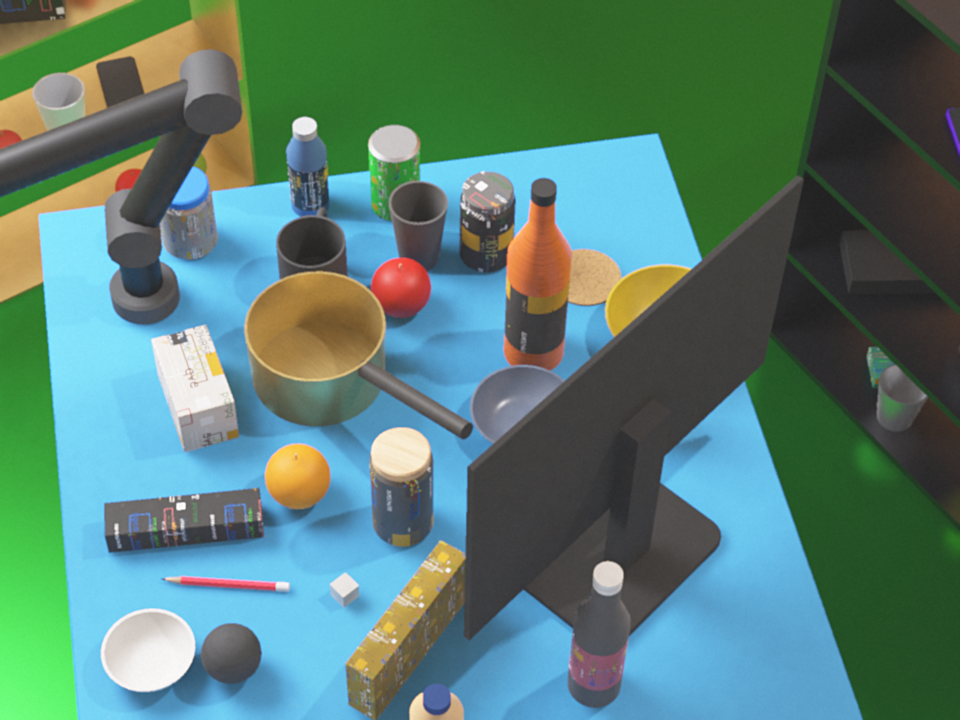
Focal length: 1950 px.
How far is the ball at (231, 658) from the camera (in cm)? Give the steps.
Actual size ≈ 6.5 cm
Opposite edges: (231, 623), (231, 683)
Apparent size = 683 - 623 = 60 px
Distance = focal length · actual size / apparent size = 1950 · 6.5 / 60 = 211.2 cm
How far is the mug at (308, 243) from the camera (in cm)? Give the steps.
Actual size ≈ 8.8 cm
Opposite edges: (276, 245), (345, 241)
Apparent size = √((345 - 276)² + (245 - 241)²) = 69 px
Distance = focal length · actual size / apparent size = 1950 · 8.8 / 69 = 248.7 cm
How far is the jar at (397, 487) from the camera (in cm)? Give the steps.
Actual size ≈ 6.9 cm
Opposite edges: (371, 487), (432, 487)
Apparent size = 432 - 371 = 61 px
Distance = focal length · actual size / apparent size = 1950 · 6.9 / 61 = 220.6 cm
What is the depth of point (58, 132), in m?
2.19
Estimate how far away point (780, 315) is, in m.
3.48
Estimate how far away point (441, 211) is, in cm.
249.9
